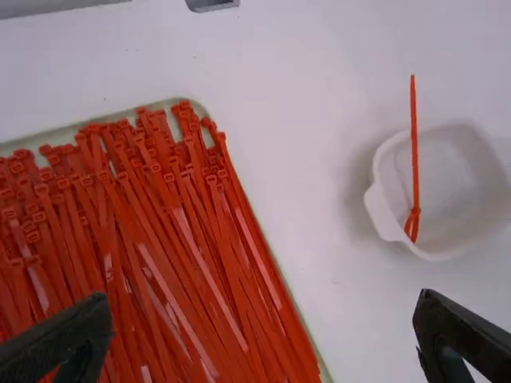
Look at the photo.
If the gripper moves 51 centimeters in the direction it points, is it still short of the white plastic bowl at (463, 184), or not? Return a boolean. False
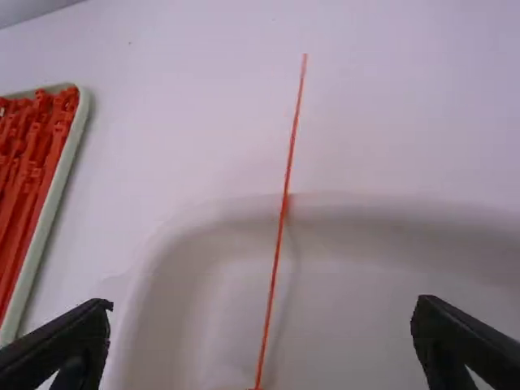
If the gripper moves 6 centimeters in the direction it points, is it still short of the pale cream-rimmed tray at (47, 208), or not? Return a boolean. True
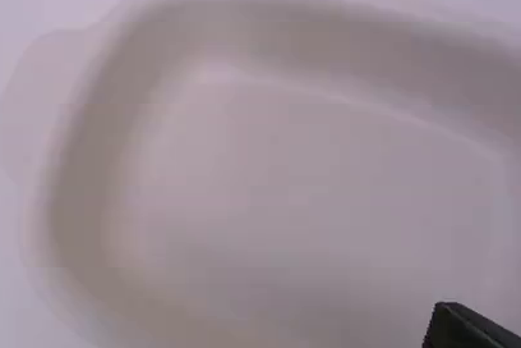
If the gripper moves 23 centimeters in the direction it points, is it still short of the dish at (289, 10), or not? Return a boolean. False
